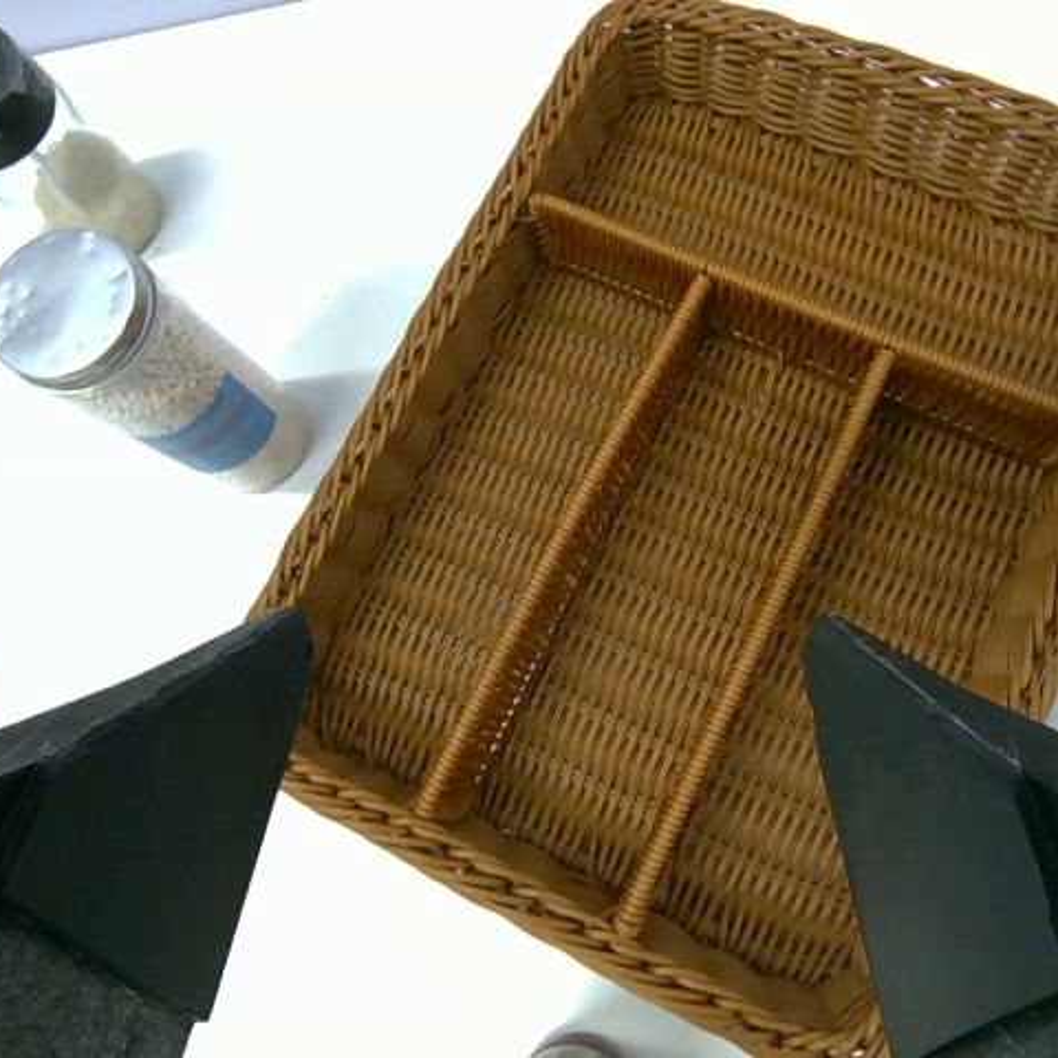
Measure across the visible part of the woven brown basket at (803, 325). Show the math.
Real size ≈ 39.9 cm
Edge pixels: (522, 924), (939, 68)
Size in the image = √((939 − 522)² + (924 − 68)²) = 952 px
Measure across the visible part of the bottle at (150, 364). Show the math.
Real size ≈ 5.3 cm
Edge pixels: (117, 427), (184, 302)
Size in the image = √((184 − 117)² + (427 − 302)²) = 142 px
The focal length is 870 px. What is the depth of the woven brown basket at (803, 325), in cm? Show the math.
Distance from the camera = focal length × real size ÷ size in the image = 870 × 39.9 ÷ 952 = 36.5 cm
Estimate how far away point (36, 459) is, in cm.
44.5
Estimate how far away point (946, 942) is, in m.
0.091
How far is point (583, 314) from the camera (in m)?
0.427
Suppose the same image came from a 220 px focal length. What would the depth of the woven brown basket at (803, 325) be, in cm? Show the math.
Distance from the camera = focal length × real size ÷ size in the image = 220 × 39.9 ÷ 952 = 9.2 cm
